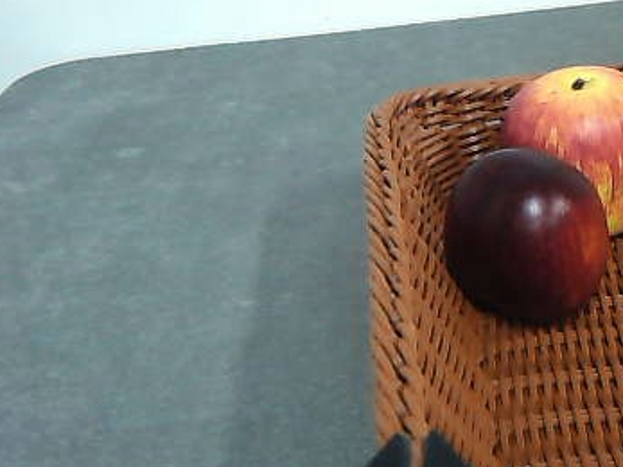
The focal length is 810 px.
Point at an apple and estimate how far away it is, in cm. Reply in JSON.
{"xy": [589, 115], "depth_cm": 33.5}
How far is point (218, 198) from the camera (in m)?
0.462
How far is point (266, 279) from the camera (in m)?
0.387
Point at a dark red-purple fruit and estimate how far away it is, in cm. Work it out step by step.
Position in the image: (525, 225)
Endpoints: (500, 315), (552, 157)
Span in the image = √((552 - 500)² + (315 - 157)²) = 166 px
Actual span ≈ 6.5 cm
Distance from the camera = focal length × actual span / span in the image = 810 × 6.5 / 166 = 31.7 cm
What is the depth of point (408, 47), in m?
0.664
